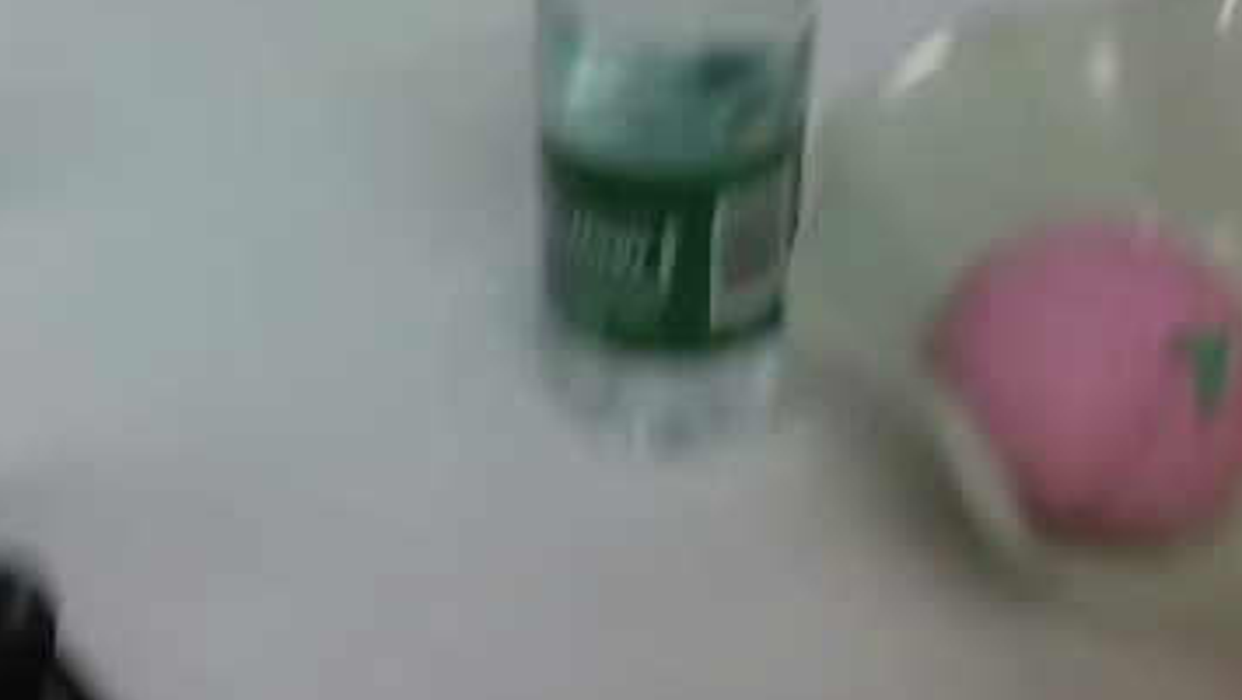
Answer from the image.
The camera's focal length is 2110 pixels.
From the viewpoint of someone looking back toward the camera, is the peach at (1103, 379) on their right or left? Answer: Left.
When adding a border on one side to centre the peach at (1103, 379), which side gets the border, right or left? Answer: Right.
